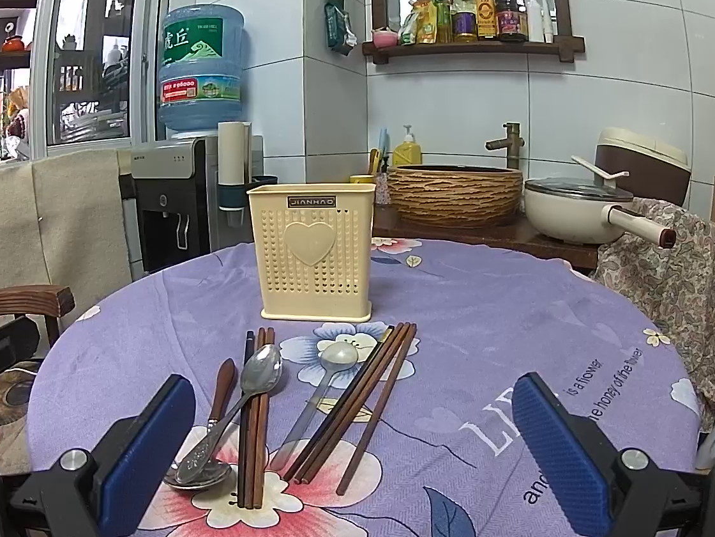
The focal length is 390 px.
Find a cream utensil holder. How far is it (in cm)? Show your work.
Position in the image: (311, 231)
Edges: (311, 184), (311, 319)
Size in pixels = 319 - 184 = 135 px
Actual size ≈ 16.0 cm
Distance from the camera = focal length × actual size / size in pixels = 390 × 16.0 / 135 = 46.2 cm
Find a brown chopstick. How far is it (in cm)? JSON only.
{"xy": [375, 355], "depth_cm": 37.8}
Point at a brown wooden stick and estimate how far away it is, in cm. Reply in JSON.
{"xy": [307, 474], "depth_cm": 23.0}
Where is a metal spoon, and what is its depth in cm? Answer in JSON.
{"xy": [261, 373], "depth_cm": 31.9}
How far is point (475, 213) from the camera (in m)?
0.925
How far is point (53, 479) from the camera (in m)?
0.053
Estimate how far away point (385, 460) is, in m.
0.240
